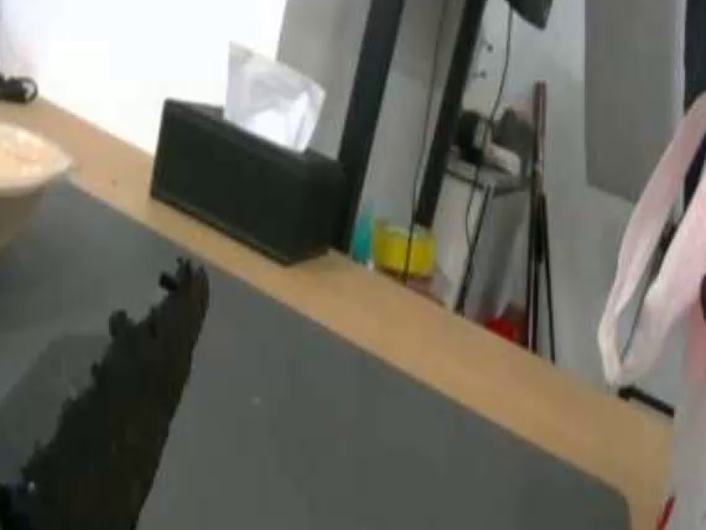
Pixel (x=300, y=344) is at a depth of 20.6 in.
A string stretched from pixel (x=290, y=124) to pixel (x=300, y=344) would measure 12.1 in.
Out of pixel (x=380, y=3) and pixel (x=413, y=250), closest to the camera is pixel (x=380, y=3).
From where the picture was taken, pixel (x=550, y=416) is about 22.9 in away.
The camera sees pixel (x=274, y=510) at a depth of 13.8 in.
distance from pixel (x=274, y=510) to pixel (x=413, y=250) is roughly 33.9 in
